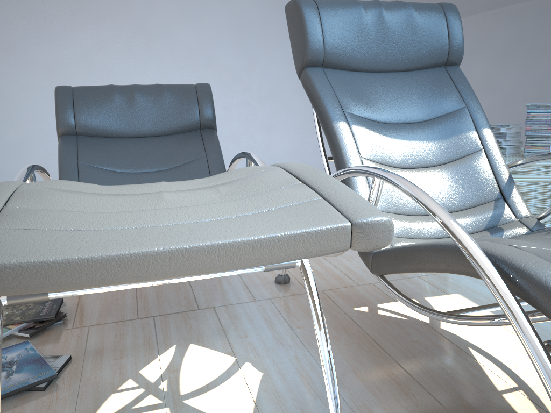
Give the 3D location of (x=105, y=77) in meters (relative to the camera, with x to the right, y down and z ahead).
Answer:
(-1.37, -1.04, 3.84)

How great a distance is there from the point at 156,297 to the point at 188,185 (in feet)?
4.09

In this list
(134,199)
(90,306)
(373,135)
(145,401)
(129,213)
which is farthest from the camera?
(90,306)

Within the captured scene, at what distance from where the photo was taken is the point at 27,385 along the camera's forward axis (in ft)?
4.79

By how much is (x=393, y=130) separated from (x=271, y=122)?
2612 mm

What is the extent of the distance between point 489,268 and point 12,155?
12.5 feet

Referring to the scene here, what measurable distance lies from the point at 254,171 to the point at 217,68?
127 inches

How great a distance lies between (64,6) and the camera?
12.0 feet

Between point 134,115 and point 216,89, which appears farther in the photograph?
point 216,89

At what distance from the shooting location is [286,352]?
1660 mm

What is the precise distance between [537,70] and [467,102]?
1.97m

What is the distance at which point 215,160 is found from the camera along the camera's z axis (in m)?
2.09

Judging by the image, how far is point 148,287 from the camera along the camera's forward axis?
228cm

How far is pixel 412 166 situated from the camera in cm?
177

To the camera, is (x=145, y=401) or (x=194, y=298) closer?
(x=145, y=401)

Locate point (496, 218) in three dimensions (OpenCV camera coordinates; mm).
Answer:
(784, 43, 1689)

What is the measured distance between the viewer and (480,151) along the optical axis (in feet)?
5.95

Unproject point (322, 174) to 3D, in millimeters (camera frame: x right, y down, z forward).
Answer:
(92, -63, 945)

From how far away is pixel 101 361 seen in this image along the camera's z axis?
164 centimetres

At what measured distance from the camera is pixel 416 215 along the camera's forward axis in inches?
65.7

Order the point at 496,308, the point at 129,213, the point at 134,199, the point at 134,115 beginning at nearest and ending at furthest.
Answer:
the point at 129,213, the point at 134,199, the point at 496,308, the point at 134,115

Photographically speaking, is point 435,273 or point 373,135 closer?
point 373,135

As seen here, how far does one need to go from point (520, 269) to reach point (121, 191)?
0.80 meters
